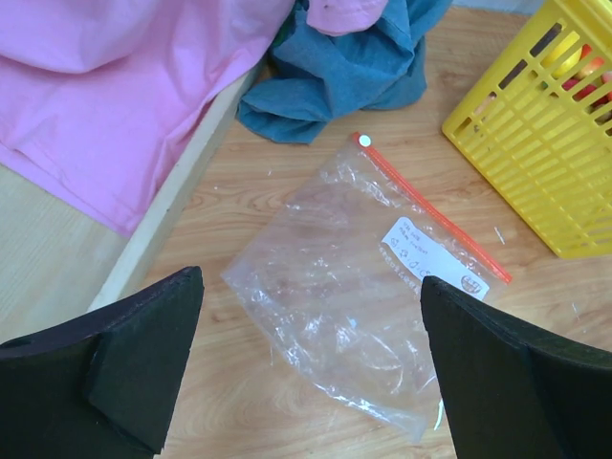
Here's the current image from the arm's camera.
Only counting the approach direction, the white label is forward of the fingertip plane by 20 cm.
The depth of the orange-red zipper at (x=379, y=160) is 48 cm.
With the gripper as reference, the orange-red zipper sits to the right.
